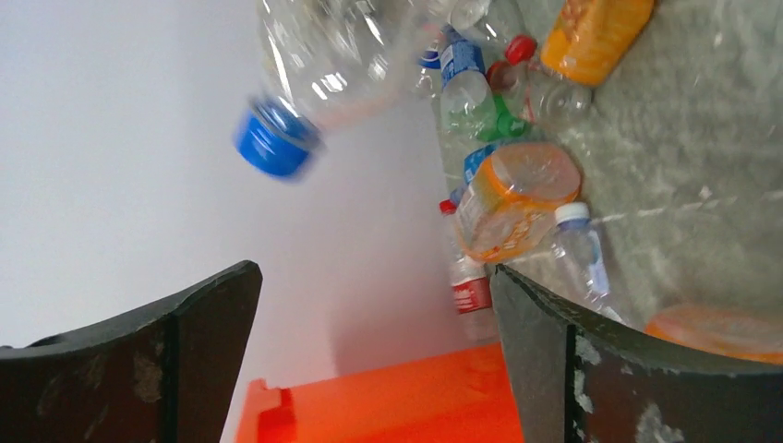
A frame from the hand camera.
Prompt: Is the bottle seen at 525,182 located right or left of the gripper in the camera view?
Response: Right.

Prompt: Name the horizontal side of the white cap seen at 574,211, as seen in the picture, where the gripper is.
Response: Left.

